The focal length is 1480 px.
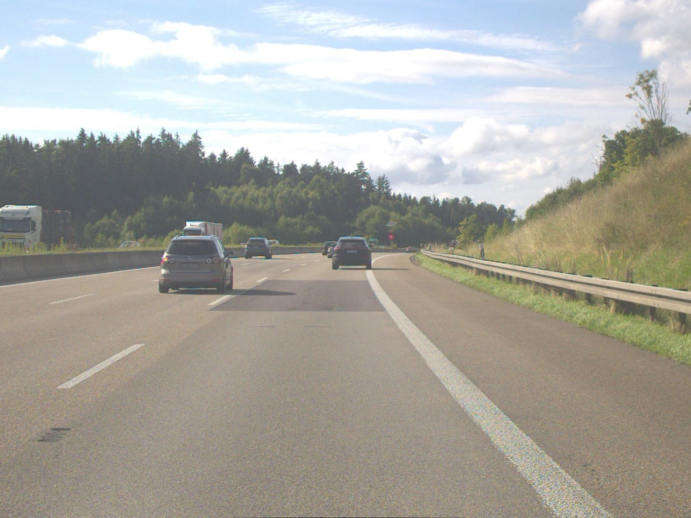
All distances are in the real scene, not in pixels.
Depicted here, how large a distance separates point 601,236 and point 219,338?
28.6 metres

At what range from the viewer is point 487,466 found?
9.91 m

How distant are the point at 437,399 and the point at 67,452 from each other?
4.52 metres

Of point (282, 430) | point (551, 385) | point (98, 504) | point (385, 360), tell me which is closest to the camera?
point (98, 504)

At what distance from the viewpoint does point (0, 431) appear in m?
11.5

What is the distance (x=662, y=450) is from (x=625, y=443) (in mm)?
421

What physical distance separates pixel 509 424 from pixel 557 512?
391 cm

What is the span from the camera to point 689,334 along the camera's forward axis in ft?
70.8

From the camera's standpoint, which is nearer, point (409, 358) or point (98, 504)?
point (98, 504)

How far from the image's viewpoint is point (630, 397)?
47.1 feet

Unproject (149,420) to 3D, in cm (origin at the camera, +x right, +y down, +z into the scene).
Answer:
(-163, 134, 1230)

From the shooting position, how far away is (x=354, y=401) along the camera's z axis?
13724mm

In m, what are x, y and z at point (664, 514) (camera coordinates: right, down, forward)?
(1.76, 1.40, 8.20)

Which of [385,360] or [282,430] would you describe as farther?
[385,360]

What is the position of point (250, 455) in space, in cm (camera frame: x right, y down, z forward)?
(-66, 137, 1036)

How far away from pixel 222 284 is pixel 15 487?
28.2 metres

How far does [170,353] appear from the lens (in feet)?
62.7

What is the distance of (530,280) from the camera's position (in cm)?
4131

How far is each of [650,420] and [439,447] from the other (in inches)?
98.3

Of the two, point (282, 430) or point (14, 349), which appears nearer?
point (282, 430)

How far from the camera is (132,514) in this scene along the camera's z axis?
26.9 ft

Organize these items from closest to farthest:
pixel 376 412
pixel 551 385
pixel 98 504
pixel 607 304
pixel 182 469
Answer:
pixel 98 504 < pixel 182 469 < pixel 376 412 < pixel 551 385 < pixel 607 304

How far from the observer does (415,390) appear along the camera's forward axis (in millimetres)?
14908
